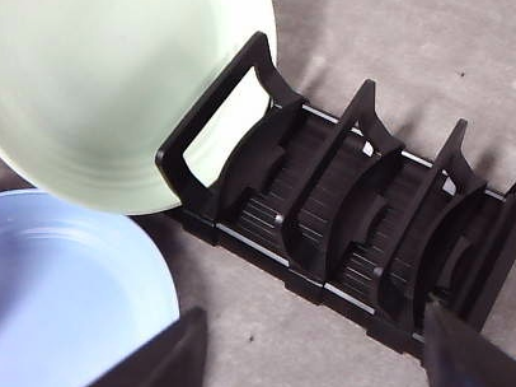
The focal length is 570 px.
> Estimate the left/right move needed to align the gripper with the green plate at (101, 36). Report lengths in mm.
left 119 millimeters
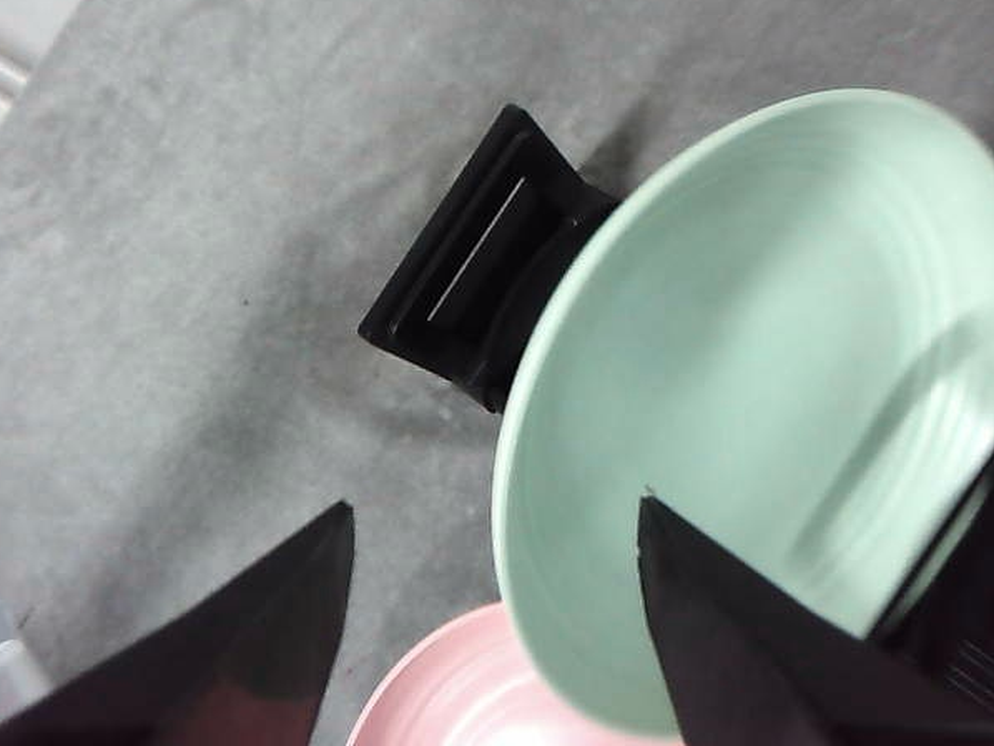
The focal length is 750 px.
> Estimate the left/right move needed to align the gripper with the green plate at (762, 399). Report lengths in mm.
right 85 millimeters
